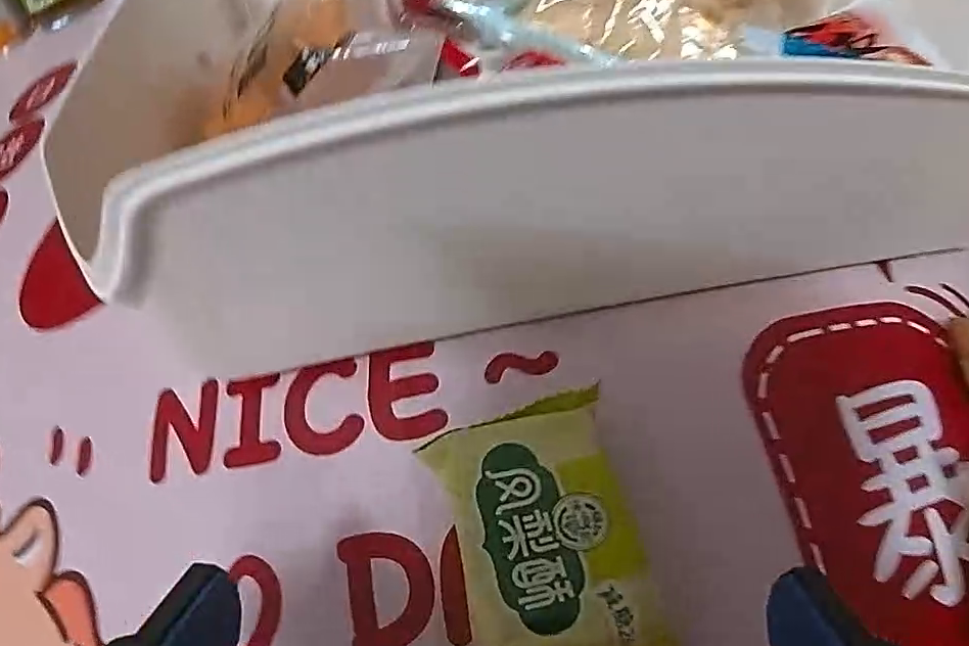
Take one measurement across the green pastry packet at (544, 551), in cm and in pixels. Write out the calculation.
Real size: about 4.0 cm
Endpoints: (464, 574), (637, 526)
Apparent size = sqrt((637 - 464)^2 + (574 - 526)^2) = 180 px
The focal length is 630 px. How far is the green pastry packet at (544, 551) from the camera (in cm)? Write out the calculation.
Depth = focal length * real size / apparent size = 630 * 4.0 / 180 = 14.0 cm
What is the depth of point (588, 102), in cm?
11.0
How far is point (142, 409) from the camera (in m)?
0.178
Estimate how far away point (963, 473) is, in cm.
15.2
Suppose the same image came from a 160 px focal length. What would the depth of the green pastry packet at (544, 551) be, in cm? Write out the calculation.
Depth = focal length * real size / apparent size = 160 * 4.0 / 180 = 3.6 cm
